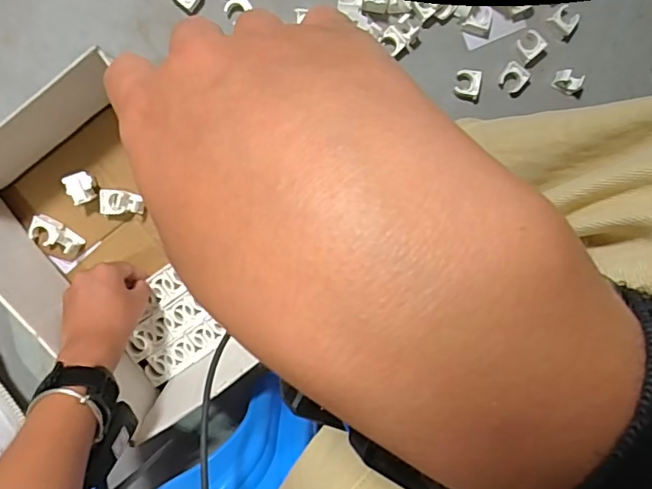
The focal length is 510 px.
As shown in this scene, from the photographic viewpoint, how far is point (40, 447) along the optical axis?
1.099 feet

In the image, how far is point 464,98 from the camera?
57.7 cm

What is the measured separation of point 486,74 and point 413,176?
1.751 feet

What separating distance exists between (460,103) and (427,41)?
0.08 meters

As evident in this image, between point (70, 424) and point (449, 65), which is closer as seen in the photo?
point (70, 424)

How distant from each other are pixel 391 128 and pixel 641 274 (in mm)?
115

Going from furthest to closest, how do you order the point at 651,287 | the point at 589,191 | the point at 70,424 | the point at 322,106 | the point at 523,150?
1. the point at 70,424
2. the point at 523,150
3. the point at 589,191
4. the point at 651,287
5. the point at 322,106

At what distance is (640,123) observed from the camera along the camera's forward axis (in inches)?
9.60

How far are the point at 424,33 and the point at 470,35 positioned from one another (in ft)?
0.17

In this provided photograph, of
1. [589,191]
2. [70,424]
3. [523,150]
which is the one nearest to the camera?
[589,191]

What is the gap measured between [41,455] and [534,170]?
35.9 centimetres

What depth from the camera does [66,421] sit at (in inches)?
14.07

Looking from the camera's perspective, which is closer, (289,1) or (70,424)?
(70,424)

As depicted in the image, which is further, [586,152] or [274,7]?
[274,7]

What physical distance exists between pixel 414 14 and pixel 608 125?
35.8 centimetres

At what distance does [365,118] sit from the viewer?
9.6cm

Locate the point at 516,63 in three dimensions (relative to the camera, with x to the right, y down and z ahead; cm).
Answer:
(21.2, -20.2, 56.6)

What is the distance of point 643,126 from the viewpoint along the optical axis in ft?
0.80

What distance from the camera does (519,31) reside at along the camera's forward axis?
56.9 cm

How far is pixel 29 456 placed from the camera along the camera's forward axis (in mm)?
328

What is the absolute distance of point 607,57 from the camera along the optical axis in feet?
1.89

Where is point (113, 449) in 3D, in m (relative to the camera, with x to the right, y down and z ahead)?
(-0.175, 0.169, 0.423)

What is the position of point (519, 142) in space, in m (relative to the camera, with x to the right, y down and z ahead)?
(0.122, -0.064, 0.319)
